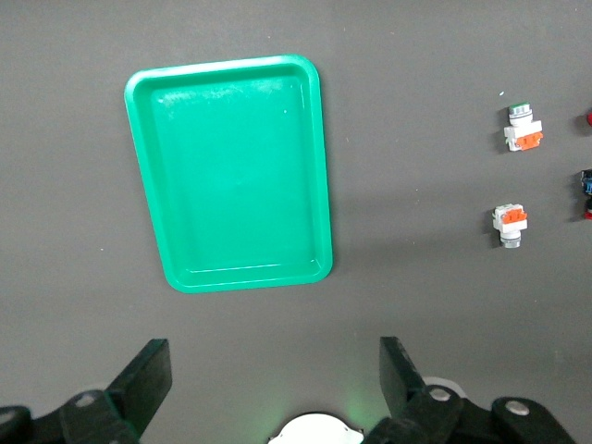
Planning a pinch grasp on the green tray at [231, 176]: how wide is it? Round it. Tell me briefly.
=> Close to 10 in.
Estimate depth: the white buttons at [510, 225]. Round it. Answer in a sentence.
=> I'd estimate 21 in.
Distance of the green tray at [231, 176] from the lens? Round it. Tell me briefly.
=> Close to 21 in.
